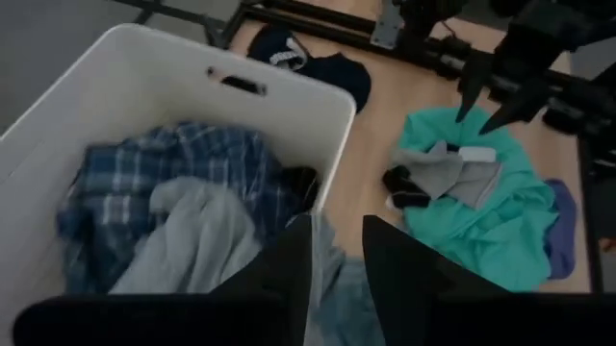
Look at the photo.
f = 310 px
### How far ahead of your fingertips is the grey shirt @ (192, 239), counting only the way the gripper faces? No need to be exact. Tell me briefly.
It's 170 millimeters.

### Q: in the gripper frame, how should the end effector translate to align with the grey shirt @ (192, 239)? No need to be exact. Tell me briefly.
The move is 127 millimeters left and 109 millimeters down.

